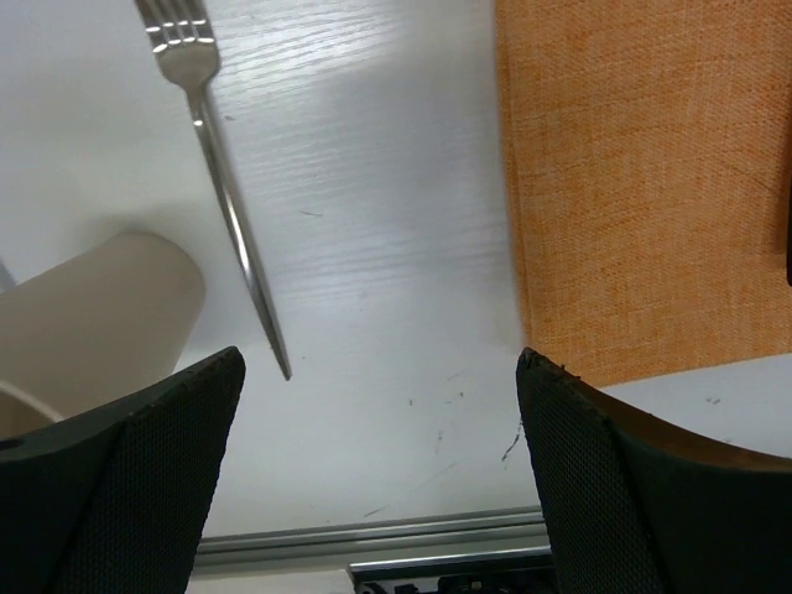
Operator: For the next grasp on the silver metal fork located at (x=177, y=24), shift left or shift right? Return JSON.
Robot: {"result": "left"}
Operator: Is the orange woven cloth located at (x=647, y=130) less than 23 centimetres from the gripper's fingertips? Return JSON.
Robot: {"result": true}
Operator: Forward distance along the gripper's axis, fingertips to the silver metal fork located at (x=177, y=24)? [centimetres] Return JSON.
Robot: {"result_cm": 13.4}
